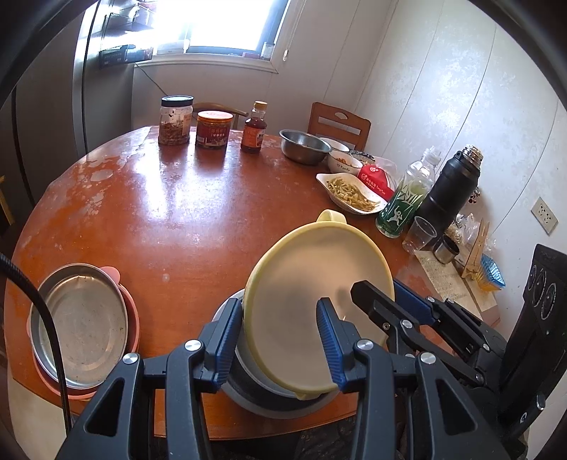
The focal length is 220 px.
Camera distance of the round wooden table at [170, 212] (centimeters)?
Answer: Around 33.6 centimeters
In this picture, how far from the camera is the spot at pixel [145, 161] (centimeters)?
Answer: Around 43.0 centimeters
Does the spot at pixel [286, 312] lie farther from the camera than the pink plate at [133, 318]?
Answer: Nope
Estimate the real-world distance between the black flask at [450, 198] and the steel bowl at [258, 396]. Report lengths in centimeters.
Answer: Around 54.6 centimeters
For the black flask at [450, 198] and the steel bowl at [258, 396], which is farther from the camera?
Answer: The black flask
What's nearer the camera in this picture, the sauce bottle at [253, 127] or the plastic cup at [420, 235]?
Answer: The plastic cup
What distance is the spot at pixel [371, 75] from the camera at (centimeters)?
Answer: Around 106.5 centimeters
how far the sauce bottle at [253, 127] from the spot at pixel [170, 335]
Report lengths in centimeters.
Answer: Around 53.0 centimeters
